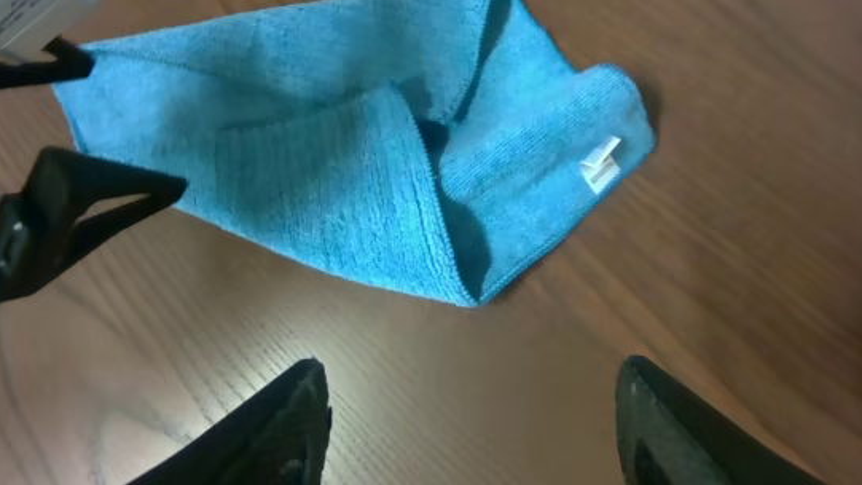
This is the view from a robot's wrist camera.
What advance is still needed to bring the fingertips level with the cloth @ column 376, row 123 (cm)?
22.7
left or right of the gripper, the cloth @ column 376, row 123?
left
